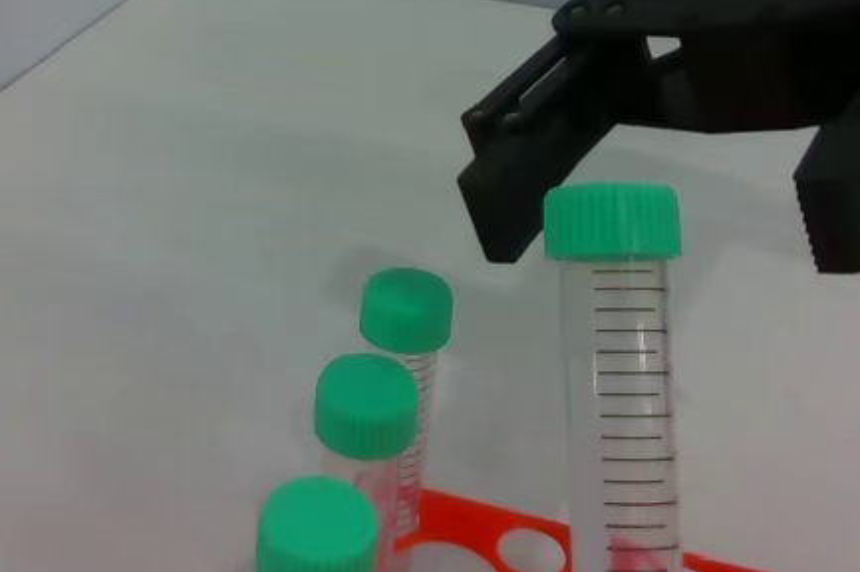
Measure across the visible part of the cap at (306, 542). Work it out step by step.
True size ~ 2.0 cm
Edge pixels: (257, 536), (373, 551)
Apparent size = sqrt((373 - 257)**2 + (551 - 536)**2) = 117 px
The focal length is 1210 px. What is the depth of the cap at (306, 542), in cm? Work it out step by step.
Depth = focal length * true size / apparent size = 1210 * 2.0 / 117 = 20.7 cm
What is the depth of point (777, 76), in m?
0.253
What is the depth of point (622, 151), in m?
0.612
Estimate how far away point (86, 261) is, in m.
0.484
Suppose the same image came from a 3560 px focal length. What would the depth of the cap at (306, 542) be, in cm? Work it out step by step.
Depth = focal length * true size / apparent size = 3560 * 2.0 / 117 = 60.9 cm
